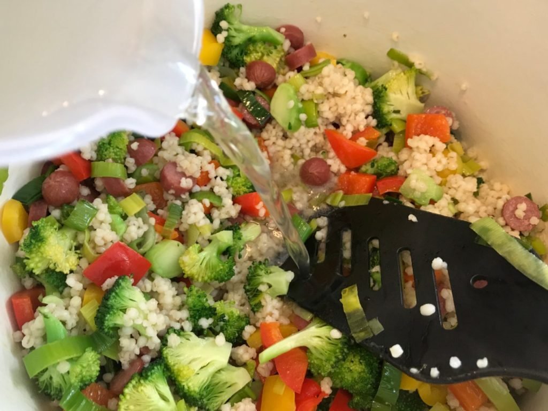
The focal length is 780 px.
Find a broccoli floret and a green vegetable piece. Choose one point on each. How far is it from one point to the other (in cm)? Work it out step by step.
Broccoli floret: at (316, 345), depth: about 39.3 cm
Green vegetable piece: at (242, 36), depth: about 44.0 cm
Difference in the image plane: about 17.2 cm
Depth difference = 44.0 - 39.3 = 4.7 cm
Total distance = sqrt(difference in the image plane^2 + depth difference^2) = sqrt(17.2^2 + 4.7^2) = 17.8 cm
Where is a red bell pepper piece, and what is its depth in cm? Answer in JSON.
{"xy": [287, 360], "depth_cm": 39.5}
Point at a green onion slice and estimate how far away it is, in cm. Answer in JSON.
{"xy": [55, 352], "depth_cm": 35.9}
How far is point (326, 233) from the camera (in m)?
0.428
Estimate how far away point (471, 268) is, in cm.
38.7
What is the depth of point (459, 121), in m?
0.447
